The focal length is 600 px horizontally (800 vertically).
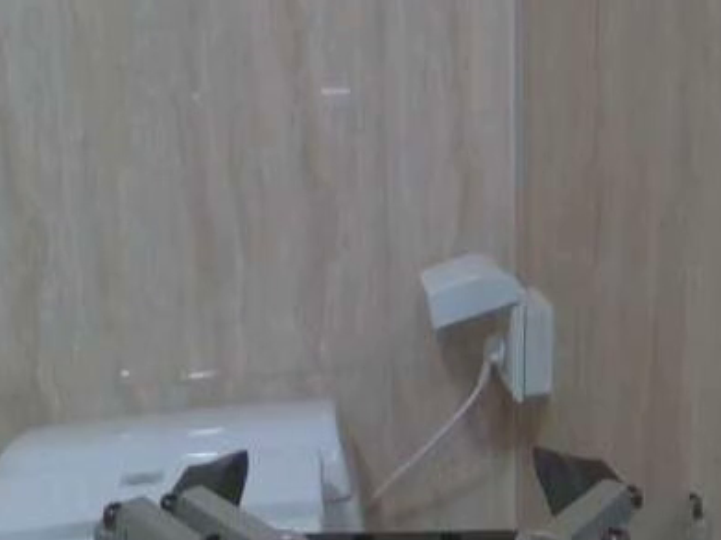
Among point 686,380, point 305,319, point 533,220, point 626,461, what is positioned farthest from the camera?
point 305,319

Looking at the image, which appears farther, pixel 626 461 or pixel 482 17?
pixel 482 17

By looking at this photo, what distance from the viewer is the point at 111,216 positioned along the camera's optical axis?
0.83m

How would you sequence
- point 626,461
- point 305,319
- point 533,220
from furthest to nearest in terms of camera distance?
point 305,319 → point 533,220 → point 626,461

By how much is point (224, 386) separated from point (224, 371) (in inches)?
0.66

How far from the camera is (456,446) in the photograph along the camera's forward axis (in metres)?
0.90

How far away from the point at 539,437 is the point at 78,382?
2.130 ft

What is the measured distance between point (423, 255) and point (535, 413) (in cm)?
22.8

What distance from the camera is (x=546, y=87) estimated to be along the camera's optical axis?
2.394 feet

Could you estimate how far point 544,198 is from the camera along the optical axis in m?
0.75

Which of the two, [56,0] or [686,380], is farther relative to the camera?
[56,0]

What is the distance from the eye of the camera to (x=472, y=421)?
0.89m

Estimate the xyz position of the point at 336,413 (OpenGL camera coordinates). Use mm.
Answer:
(-29, -135, -740)

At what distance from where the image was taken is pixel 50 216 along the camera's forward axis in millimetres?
825

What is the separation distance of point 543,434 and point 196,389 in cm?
48.8

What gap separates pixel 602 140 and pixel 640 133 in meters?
0.07

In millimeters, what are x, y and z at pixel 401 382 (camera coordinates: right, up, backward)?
(61, -126, -884)

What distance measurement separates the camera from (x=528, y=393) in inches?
29.35

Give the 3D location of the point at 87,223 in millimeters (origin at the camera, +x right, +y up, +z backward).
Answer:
(-377, 47, -829)

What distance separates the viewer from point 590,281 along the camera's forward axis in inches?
24.87

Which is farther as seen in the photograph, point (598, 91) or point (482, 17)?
point (482, 17)

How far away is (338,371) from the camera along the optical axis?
0.88 meters

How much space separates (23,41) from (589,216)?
28.86 inches
